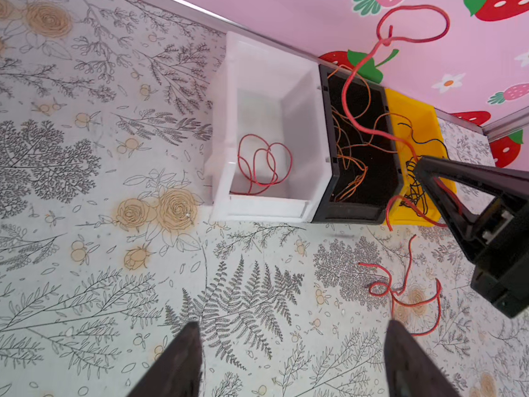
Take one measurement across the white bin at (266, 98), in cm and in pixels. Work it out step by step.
Real size ≈ 18.7 cm
Edges: (266, 221), (270, 46)
Apparent size = √((270 - 266)² + (221 - 46)²) = 175 px
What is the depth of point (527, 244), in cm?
19.5
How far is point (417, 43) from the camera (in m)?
0.537
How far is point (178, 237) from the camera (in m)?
0.313
